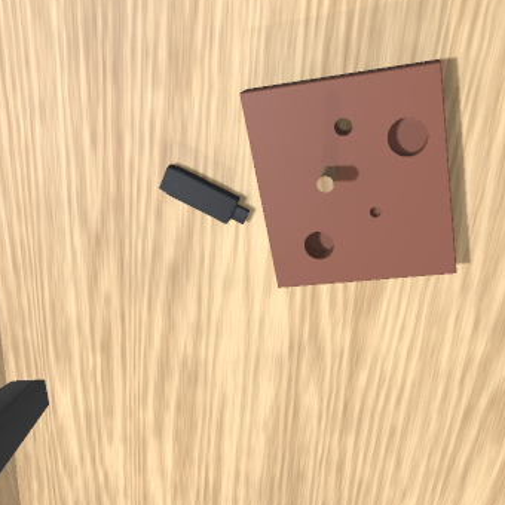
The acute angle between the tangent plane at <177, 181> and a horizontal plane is 2°.
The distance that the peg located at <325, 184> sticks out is 16mm.
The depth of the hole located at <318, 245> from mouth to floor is 11mm.
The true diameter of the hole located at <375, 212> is 5mm.
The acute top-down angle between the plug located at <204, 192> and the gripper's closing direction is 26°.
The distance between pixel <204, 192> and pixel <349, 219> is 70mm.
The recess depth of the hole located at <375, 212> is 3mm.
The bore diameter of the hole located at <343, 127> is 8mm.
